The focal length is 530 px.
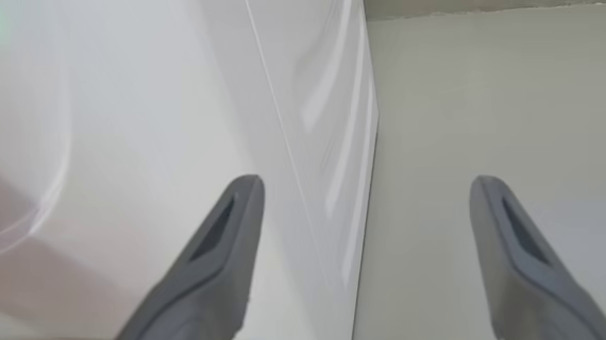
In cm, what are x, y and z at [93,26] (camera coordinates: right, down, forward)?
(-8.8, -6.0, 21.9)

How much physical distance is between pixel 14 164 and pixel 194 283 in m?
0.288

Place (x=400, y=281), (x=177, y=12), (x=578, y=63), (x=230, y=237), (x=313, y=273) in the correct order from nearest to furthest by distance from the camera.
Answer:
1. (x=230, y=237)
2. (x=177, y=12)
3. (x=313, y=273)
4. (x=400, y=281)
5. (x=578, y=63)

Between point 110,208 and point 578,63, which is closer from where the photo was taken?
point 110,208

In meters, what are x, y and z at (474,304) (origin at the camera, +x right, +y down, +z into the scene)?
(0.168, 0.132, 0.514)

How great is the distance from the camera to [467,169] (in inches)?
25.56

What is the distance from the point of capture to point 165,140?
25.9 cm

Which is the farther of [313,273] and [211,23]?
[313,273]

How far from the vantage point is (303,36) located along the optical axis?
0.347 meters

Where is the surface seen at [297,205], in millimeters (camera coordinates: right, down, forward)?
(-3, 23, 336)

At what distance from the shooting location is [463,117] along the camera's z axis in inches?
28.66

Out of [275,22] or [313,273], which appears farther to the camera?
[313,273]

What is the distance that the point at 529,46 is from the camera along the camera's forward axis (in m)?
0.828

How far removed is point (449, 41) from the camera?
0.887 metres

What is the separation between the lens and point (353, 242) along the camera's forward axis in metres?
0.517

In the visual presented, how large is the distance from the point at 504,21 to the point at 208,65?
823 millimetres

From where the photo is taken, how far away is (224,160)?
10.30 inches

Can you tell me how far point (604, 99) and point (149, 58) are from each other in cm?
68.2

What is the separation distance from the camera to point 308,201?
0.362 metres

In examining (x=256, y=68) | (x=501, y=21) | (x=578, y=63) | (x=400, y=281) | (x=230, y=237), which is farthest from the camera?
(x=501, y=21)

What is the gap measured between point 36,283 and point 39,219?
0.238 feet

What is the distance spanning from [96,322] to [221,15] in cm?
27.3

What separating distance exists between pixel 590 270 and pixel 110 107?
0.476 meters
